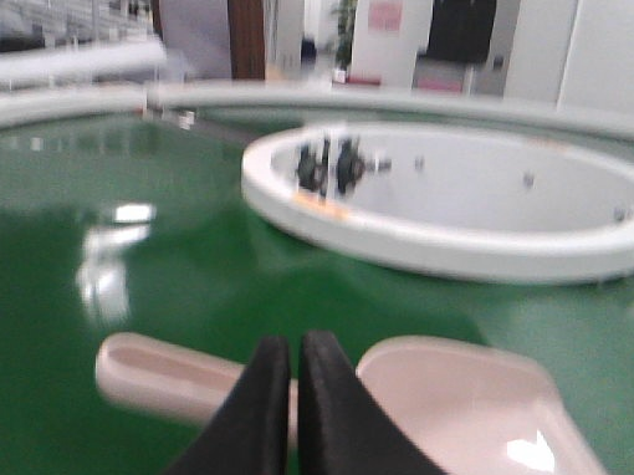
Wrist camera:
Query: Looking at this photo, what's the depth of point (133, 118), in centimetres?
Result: approximately 127.2 cm
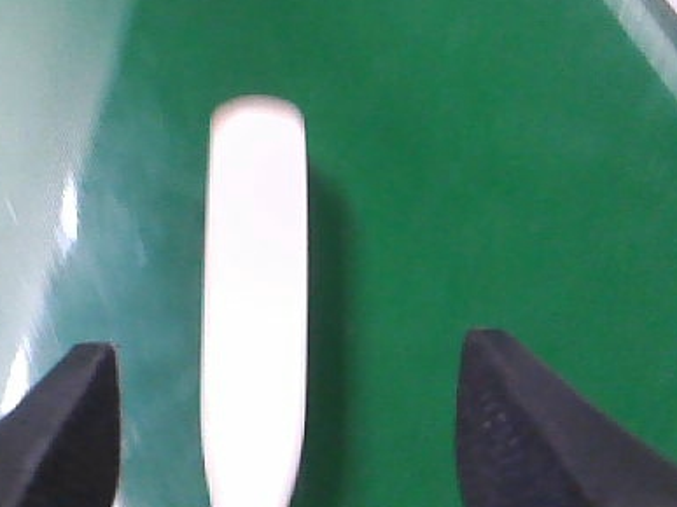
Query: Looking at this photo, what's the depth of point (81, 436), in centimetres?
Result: approximately 10.0 cm
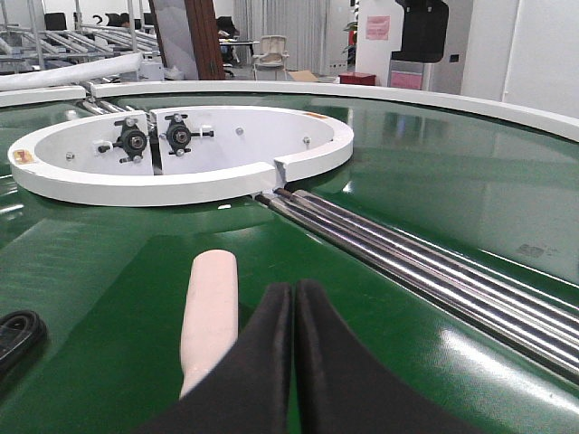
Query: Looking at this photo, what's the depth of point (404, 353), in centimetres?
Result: approximately 35.5 cm
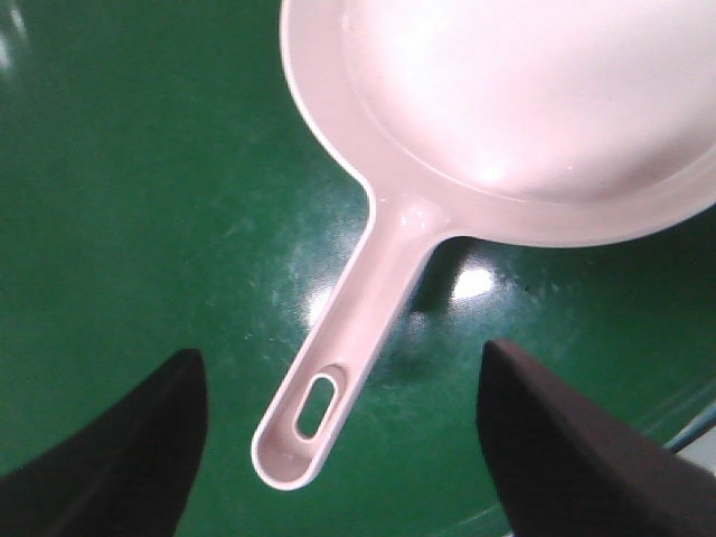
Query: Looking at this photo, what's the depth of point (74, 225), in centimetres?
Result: approximately 39.9 cm
